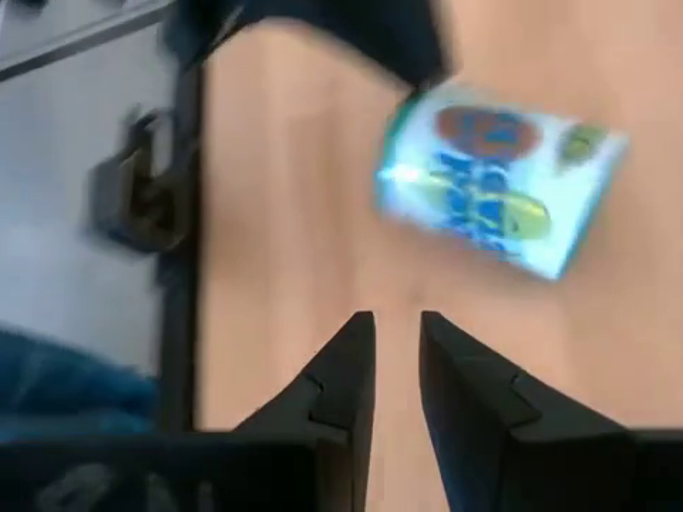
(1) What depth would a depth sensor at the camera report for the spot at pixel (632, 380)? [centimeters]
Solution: 18.3 centimeters
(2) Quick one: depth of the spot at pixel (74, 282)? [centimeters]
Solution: 123.1 centimeters
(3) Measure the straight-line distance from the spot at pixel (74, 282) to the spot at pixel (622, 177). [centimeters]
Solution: 132.2 centimeters
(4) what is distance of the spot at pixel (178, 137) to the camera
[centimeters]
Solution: 31.1 centimeters
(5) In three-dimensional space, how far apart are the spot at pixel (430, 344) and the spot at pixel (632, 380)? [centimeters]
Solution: 14.0 centimeters
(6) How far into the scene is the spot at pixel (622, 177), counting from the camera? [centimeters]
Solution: 20.8 centimeters
